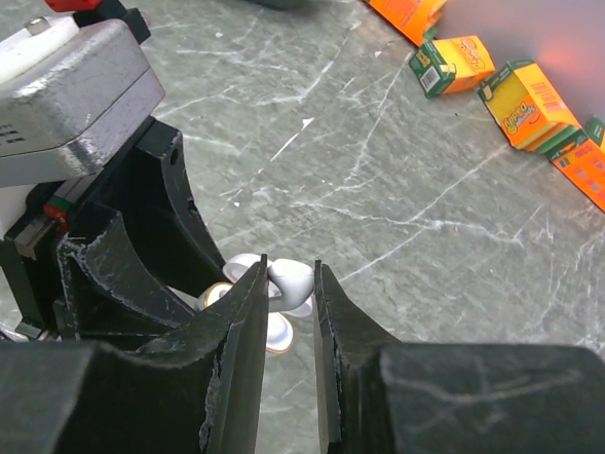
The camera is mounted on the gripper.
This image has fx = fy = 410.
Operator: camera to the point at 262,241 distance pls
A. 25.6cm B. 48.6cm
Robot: B
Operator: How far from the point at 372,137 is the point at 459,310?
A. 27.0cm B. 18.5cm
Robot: A
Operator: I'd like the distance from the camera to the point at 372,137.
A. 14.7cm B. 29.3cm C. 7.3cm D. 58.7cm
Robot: D
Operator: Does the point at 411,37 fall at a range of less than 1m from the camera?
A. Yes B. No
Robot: A
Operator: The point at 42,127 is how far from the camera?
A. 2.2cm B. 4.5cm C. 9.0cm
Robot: C
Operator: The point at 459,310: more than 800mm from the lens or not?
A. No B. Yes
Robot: A
